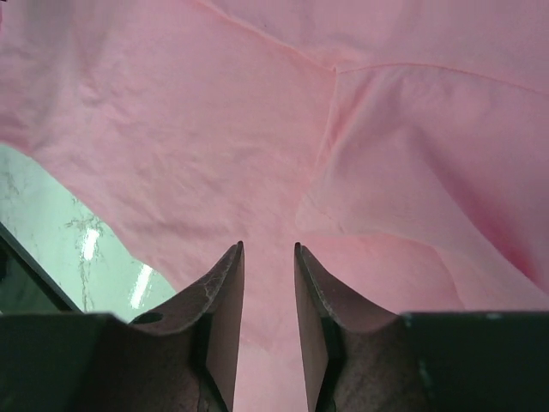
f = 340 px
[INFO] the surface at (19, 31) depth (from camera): 0.365 m.
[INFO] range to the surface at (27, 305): 0.471 m.
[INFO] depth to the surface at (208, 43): 0.254 m.
